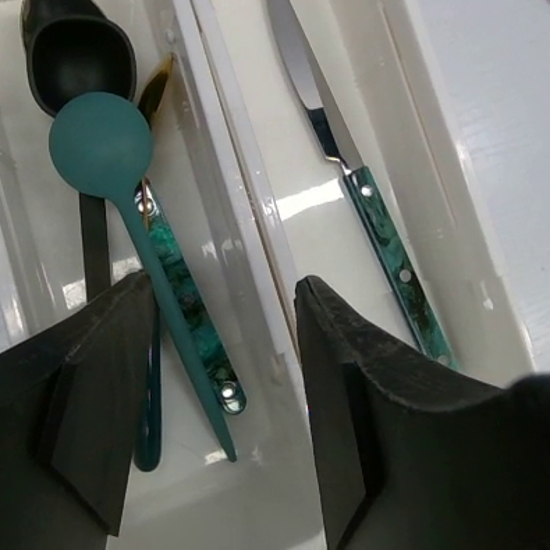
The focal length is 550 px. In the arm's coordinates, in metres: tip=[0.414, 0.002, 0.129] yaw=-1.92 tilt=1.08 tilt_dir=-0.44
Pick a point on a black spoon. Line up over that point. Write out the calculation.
Black spoon: pixel (75, 55)
Going straight down, the gripper lands at: (196, 300)
Gap right in the image ≈ -0.054 m
Gap up in the image ≈ 0.105 m
Image right, in the arm's axes = (cos(yaw), sin(yaw)) = (cos(-1.92), sin(-1.92)) = (-0.342, -0.940)
Image up, in the arm's axes = (-sin(yaw), cos(yaw)) = (0.940, -0.342)
Move = gap right × image right + gap up × image up = -0.054 × (-0.342, -0.940) + 0.105 × (0.940, -0.342) = (0.117, 0.015) m
Goal = tip + move = (0.414, 0.002) + (0.117, 0.015) = (0.531, 0.017) m
Distance to move = √(0.117² + 0.015²) = 0.118 m
Lined up before the move (within 0.02 m)? 0.118 ≥ 0.02, so no
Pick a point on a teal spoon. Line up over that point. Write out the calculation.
Teal spoon: pixel (102, 139)
Going straight down, the gripper lands at: (196, 300)
Gap right in the image ≈ -0.041 m
Gap up in the image ≈ 0.063 m
Image right, in the arm's axes = (cos(yaw), sin(yaw)) = (cos(-1.92), sin(-1.92)) = (-0.342, -0.940)
Image up, in the arm's axes = (-sin(yaw), cos(yaw)) = (0.940, -0.342)
Move = gap right × image right + gap up × image up = -0.041 × (-0.342, -0.940) + 0.063 × (0.940, -0.342) = (0.073, 0.017) m
Goal = tip + move = (0.414, 0.002) + (0.073, 0.017) = (0.487, 0.019) m
Distance to move = √(0.073² + 0.017²) = 0.075 m
Lined up before the move (within 0.02 m)? 0.075 ≥ 0.02, so no
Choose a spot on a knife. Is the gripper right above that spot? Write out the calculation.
Knife: pixel (313, 105)
Going straight down, the gripper lands at: (196, 300)
Gap right in the image ≈ 0.059 m
Gap up in the image ≈ 0.098 m
Image right, in the arm's axes = (cos(yaw), sin(yaw)) = (cos(-1.92), sin(-1.92)) = (-0.342, -0.940)
Image up, in the arm's axes = (-sin(yaw), cos(yaw)) = (0.940, -0.342)
Move = gap right × image right + gap up × image up = 0.059 × (-0.342, -0.940) + 0.098 × (0.940, -0.342) = (0.072, -0.089) m
Goal = tip + move = (0.414, 0.002) + (0.072, -0.089) = (0.486, -0.087) m
Distance to move = √(0.072² + (-0.089)²) = 0.114 m
Lined up (within 0.02 m)? 0.114 ≥ 0.02, so no
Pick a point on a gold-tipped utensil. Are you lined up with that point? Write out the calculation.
Gold-tipped utensil: pixel (158, 84)
Going straight down, the gripper lands at: (196, 300)
Gap right in the image ≈ -0.019 m
Gap up in the image ≈ 0.093 m
Image right, in the arm's axes = (cos(yaw), sin(yaw)) = (cos(-1.92), sin(-1.92)) = (-0.342, -0.940)
Image up, in the arm's axes = (-sin(yaw), cos(yaw)) = (0.940, -0.342)
Move = gap right × image right + gap up × image up = -0.019 × (-0.342, -0.940) + 0.093 × (0.940, -0.342) = (0.094, -0.014) m
Goal = tip + move = (0.414, 0.002) + (0.094, -0.014) = (0.508, -0.012) m
Distance to move = √(0.094² + (-0.014)²) = 0.095 m
Lined up (within 0.02 m)? 0.095 ≥ 0.02, so no
